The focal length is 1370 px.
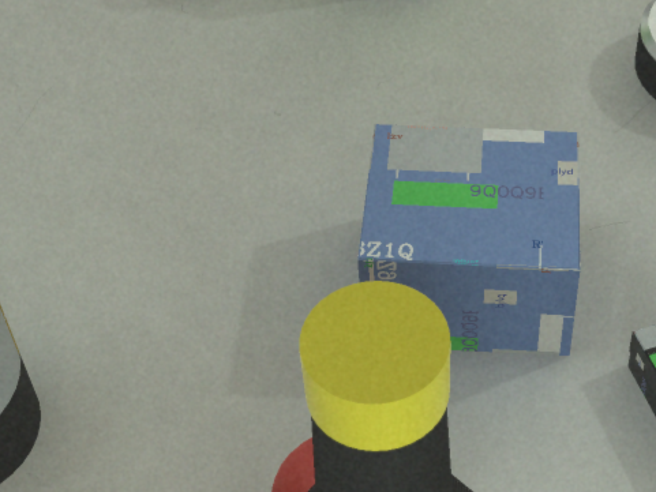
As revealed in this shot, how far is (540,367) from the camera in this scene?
0.626m

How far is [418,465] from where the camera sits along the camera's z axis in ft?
0.934

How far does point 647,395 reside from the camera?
1.992ft

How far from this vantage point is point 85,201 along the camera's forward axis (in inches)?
27.94

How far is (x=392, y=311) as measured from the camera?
0.276 m

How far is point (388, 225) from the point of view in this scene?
601 millimetres

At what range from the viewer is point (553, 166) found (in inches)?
24.30

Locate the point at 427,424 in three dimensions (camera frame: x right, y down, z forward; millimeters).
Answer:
(20, 36, 275)

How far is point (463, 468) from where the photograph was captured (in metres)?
0.595

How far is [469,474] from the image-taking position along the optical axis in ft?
1.945
